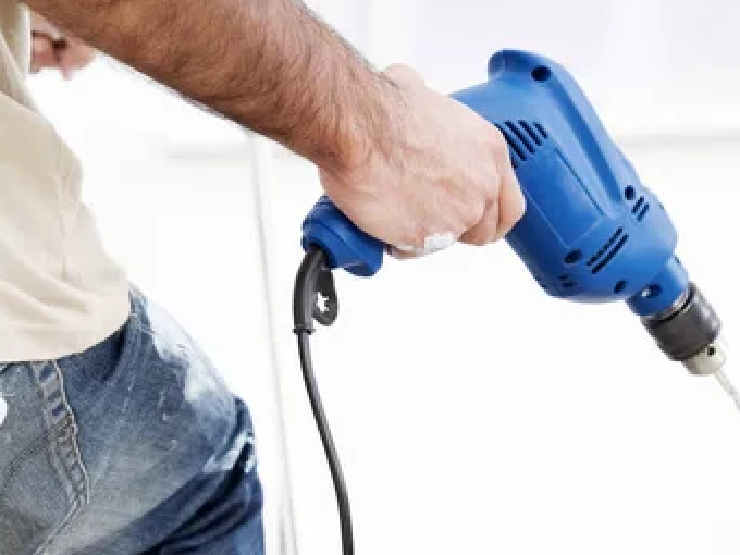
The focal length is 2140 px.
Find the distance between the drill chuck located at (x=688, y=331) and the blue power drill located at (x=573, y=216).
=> ~0.4 feet
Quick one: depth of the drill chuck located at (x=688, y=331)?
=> Roughly 4.1 feet from the viewpoint.
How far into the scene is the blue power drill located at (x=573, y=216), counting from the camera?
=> I'd say 3.9 feet.
